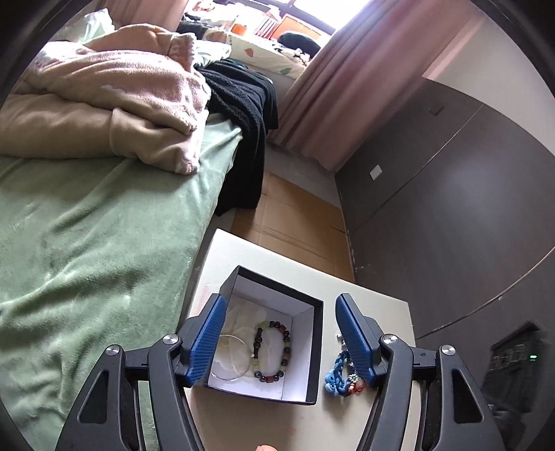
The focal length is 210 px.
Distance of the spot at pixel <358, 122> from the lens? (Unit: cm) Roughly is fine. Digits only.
126
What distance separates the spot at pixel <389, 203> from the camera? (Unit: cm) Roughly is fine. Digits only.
104
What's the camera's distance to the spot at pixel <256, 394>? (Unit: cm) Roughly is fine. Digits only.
18
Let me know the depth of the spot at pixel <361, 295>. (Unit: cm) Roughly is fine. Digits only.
36
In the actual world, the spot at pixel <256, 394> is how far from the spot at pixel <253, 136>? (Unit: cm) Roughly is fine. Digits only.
59
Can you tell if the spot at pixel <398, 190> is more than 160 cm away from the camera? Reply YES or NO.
NO
